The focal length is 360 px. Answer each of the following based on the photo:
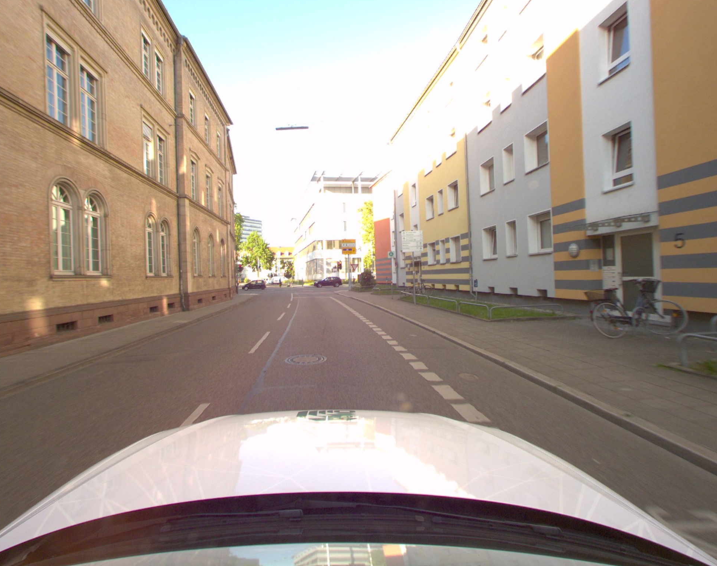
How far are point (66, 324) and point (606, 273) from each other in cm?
1498

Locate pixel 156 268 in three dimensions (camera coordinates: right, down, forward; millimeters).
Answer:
(-8961, -643, 14964)

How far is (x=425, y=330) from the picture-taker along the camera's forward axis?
10.1 m

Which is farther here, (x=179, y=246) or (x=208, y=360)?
(x=179, y=246)

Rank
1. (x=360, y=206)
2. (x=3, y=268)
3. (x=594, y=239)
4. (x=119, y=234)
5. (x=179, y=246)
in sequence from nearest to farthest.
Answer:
(x=3, y=268), (x=594, y=239), (x=119, y=234), (x=179, y=246), (x=360, y=206)

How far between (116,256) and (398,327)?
32.8 ft

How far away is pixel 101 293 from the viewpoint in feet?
35.5

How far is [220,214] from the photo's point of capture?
84.6 ft

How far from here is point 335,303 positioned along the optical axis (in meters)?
20.9

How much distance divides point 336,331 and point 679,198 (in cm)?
792

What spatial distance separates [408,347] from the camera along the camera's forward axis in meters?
7.73

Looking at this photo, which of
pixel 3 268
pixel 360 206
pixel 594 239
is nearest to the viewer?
pixel 3 268

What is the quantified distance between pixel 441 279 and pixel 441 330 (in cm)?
1180

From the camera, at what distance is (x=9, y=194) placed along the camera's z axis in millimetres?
7390

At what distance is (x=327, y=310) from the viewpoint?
16.3m

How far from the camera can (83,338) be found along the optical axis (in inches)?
371

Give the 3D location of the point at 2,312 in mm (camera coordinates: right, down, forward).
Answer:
(-7947, 666, 7212)

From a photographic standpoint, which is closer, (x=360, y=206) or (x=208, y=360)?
(x=208, y=360)

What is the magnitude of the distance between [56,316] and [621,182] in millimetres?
15153

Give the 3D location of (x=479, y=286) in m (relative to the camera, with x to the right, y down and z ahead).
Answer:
(5.34, 0.13, 16.89)

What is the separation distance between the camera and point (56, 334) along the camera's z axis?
28.6 feet

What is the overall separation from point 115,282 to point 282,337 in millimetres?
7355

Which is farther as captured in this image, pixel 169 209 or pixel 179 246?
pixel 179 246
